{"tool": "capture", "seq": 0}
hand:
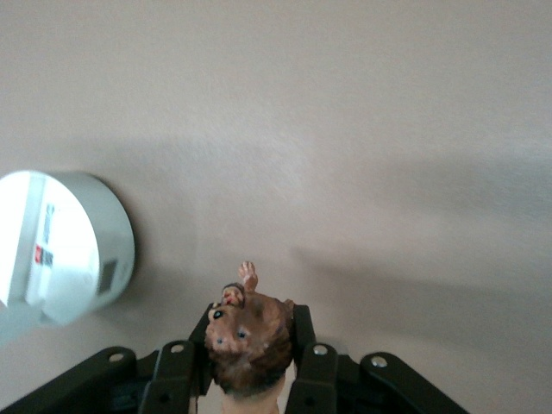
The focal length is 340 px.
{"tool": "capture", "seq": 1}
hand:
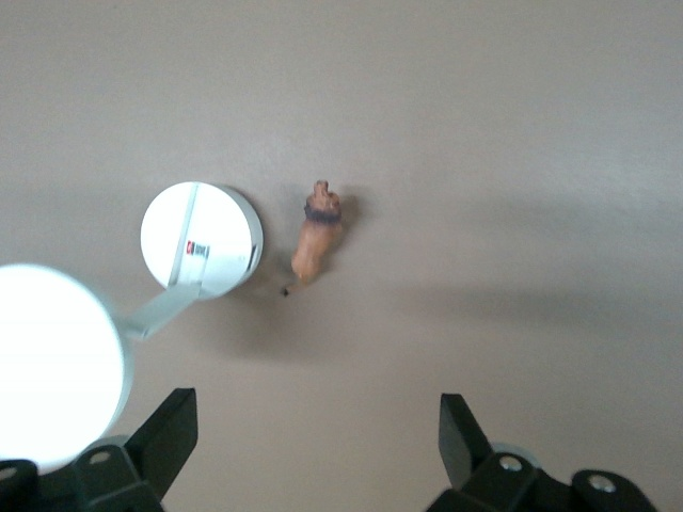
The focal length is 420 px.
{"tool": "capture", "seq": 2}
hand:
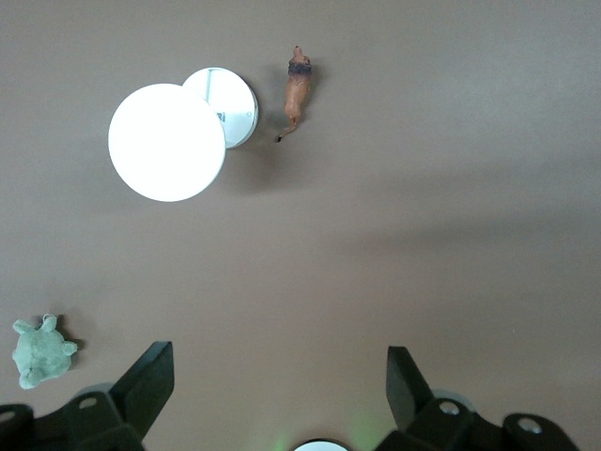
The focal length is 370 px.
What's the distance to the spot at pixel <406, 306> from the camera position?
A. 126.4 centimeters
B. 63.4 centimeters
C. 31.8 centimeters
B
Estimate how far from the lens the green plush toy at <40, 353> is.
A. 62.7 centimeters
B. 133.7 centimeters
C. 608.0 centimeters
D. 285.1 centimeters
A
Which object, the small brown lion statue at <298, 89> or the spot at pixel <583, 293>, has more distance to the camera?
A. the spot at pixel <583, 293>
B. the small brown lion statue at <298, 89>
A
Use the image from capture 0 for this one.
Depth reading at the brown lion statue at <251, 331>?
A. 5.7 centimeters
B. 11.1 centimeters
B
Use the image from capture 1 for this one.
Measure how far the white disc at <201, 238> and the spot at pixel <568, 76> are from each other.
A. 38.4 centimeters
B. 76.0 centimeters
A
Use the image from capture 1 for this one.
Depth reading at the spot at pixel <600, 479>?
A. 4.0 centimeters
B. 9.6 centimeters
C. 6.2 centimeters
B
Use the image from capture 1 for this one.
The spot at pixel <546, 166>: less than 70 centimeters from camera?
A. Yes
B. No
A
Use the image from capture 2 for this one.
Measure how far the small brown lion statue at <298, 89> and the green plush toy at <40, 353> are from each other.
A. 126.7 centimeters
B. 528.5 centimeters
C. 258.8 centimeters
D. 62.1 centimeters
D
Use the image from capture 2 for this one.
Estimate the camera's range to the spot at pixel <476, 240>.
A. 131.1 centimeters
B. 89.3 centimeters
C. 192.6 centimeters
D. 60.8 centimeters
D
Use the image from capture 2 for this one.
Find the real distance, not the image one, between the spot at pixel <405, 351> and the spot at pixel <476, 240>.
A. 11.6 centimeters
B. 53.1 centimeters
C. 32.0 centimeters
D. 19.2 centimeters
B
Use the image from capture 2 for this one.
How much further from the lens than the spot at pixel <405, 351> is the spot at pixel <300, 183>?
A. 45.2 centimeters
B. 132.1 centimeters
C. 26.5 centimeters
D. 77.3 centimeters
A
